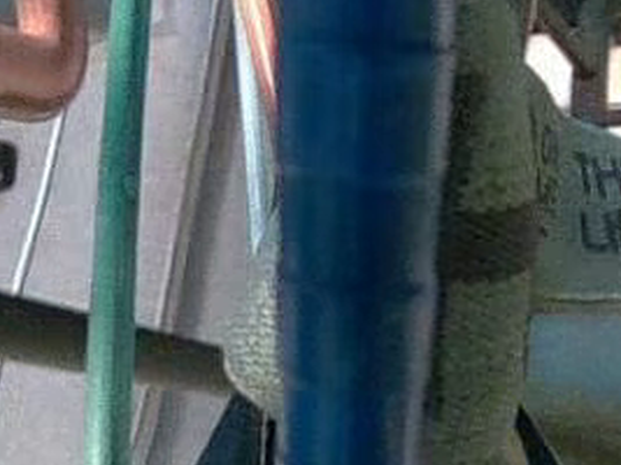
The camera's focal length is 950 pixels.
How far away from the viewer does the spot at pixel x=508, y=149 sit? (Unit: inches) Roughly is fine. 3 in
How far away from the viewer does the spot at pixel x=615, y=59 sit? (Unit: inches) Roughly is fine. 33 in
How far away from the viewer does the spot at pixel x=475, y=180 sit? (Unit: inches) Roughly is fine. 3 in
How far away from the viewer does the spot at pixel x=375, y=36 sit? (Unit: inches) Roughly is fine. 2 in
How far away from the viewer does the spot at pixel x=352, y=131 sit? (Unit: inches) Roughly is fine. 2 in
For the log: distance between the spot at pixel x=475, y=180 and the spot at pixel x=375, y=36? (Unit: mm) 16 mm
